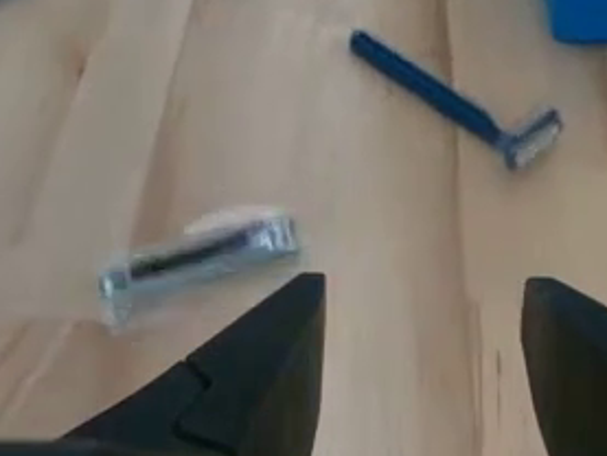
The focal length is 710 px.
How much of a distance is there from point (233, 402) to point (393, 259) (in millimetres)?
226

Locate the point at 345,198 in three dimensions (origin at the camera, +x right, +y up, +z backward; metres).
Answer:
(0.019, 0.013, -0.308)

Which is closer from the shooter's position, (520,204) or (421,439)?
(421,439)

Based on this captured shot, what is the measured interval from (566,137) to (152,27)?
21.8 centimetres

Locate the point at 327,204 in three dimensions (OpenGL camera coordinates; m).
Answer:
(0.011, 0.010, -0.307)

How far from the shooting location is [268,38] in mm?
366

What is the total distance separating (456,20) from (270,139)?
123 mm

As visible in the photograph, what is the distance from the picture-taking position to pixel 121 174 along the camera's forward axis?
0.323 meters

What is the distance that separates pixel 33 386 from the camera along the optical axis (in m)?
0.273

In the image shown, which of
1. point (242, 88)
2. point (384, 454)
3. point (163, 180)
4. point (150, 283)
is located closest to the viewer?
point (384, 454)

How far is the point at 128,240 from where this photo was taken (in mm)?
304

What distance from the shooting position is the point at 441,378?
262 millimetres

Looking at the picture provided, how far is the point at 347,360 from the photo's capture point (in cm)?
26.9

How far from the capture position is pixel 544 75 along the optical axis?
339mm

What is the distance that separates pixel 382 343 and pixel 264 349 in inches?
7.74

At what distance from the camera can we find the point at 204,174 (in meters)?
0.320

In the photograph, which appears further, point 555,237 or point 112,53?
point 112,53

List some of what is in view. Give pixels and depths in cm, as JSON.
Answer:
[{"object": "razor", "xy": [456, 99], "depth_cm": 32.3}]
